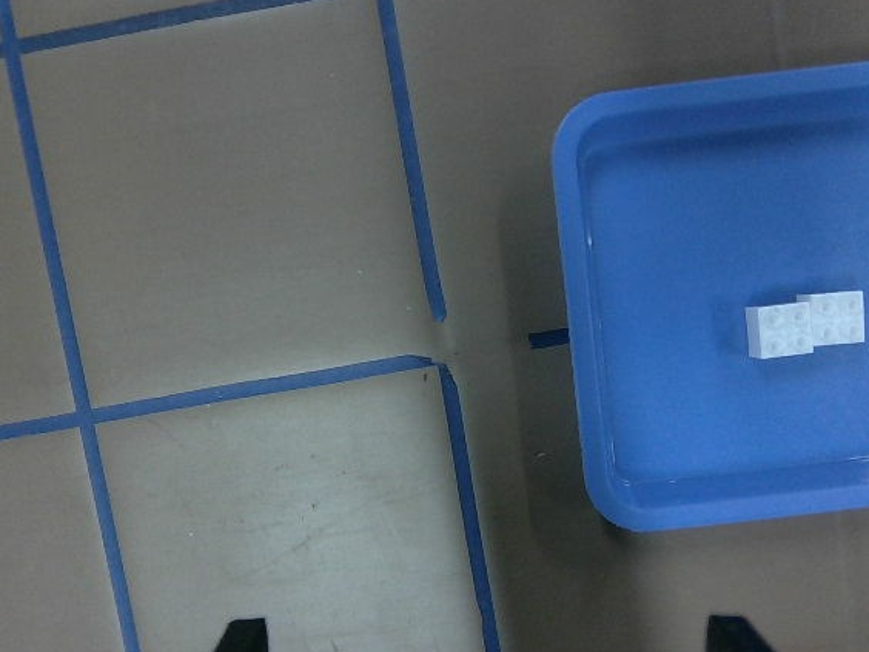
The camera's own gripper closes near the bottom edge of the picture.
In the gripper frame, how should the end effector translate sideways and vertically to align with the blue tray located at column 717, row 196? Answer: Go 0.168m to the right and 0.135m up.
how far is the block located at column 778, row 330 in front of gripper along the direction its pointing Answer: About 0.287m.
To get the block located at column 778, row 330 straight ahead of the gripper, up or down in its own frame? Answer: Shift up.
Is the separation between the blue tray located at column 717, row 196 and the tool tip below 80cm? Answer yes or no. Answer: yes
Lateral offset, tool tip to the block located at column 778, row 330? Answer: That's 0.200m to the right.
